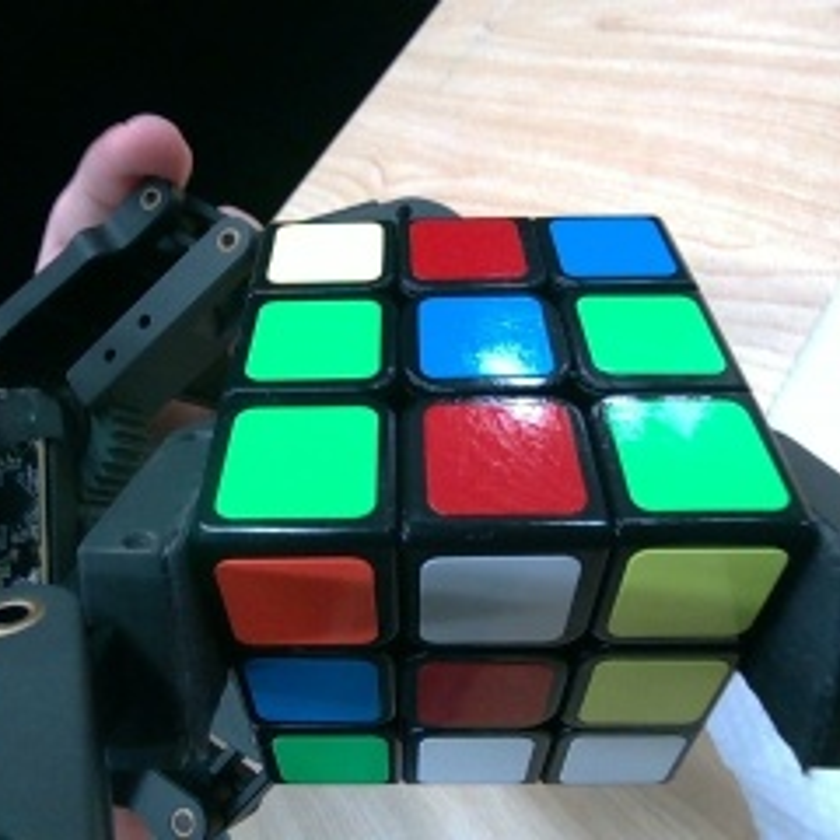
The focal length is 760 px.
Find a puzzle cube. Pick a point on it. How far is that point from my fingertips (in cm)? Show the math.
Where the fingertips would meet: pixel (467, 464), depth ≈ 11.2 cm
Puzzle cube: pixel (491, 474), depth ≈ 7.2 cm
Ahead = object depth - fingertip depth = 7.2 - 11.2 = -4.0 cm
Right of the fingertips ≈ -0.1 cm
Down from the fingertips ≈ -0.1 cm
Total distance = √(ahead² + right² + down²) = √((-4.0)² + (-0.1)² + (-0.1)²) = 4.0 cm
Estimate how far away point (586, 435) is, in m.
0.076
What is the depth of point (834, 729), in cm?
7.2
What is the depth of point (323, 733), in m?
0.090
